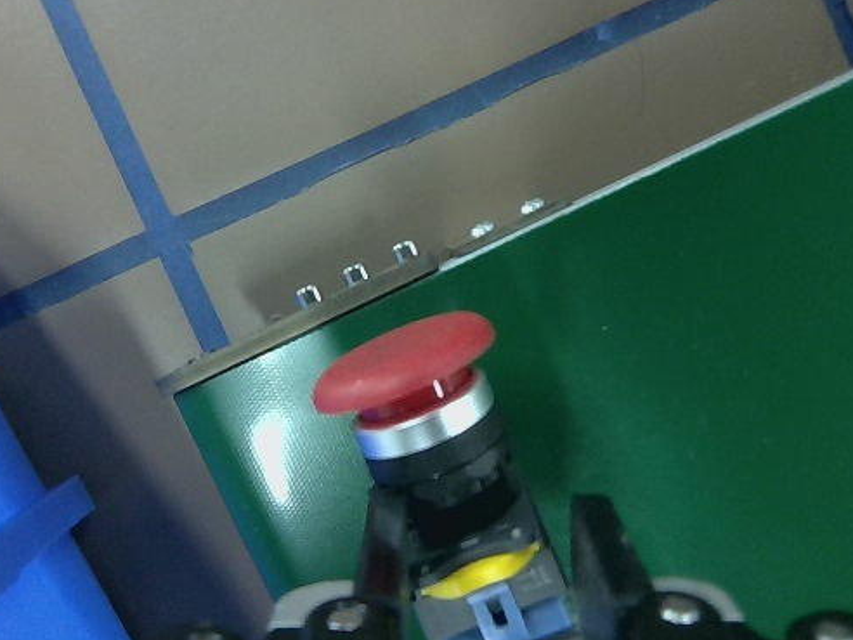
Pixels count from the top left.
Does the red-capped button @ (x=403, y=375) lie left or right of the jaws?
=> left
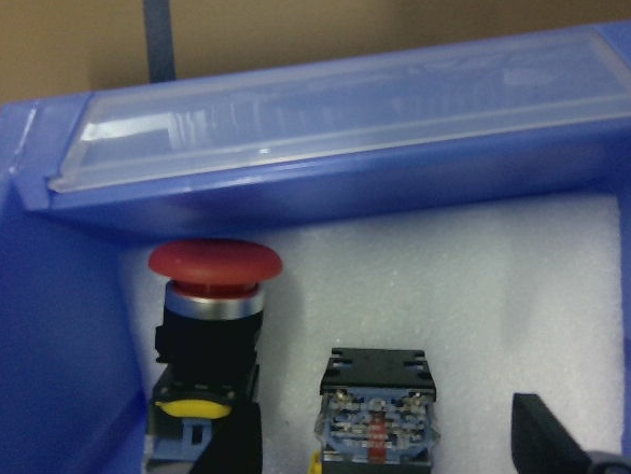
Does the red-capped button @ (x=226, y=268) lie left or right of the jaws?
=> left
